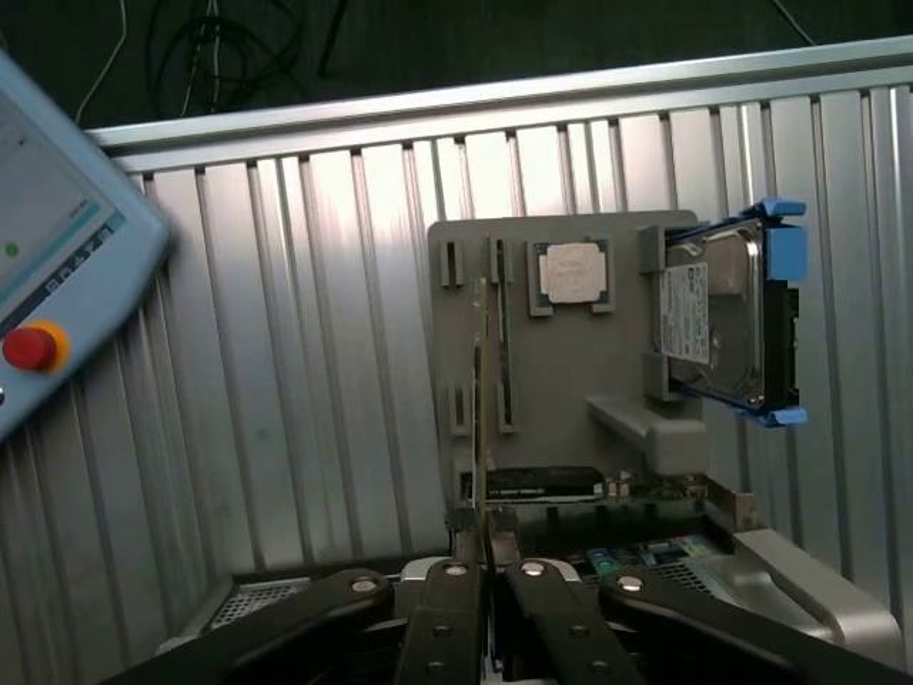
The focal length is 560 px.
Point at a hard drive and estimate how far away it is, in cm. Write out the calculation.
Position in the image: (728, 298)
Edges: (724, 401), (735, 219)
Span in pixels = sqrt((735 - 724)**2 + (401 - 219)**2) = 182 px
Real span ~ 10.5 cm
Distance = focal length * real span / span in pixels = 560 * 10.5 / 182 = 32.3 cm
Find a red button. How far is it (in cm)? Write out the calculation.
Position in the image: (30, 348)
Edges: (29, 327), (29, 370)
Span in pixels = 370 - 327 = 43 px
Real span ~ 2.9 cm
Distance = focal length * real span / span in pixels = 560 * 2.9 / 43 = 37.8 cm
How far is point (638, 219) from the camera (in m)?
0.43
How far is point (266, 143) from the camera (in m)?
0.43
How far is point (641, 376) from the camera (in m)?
0.43
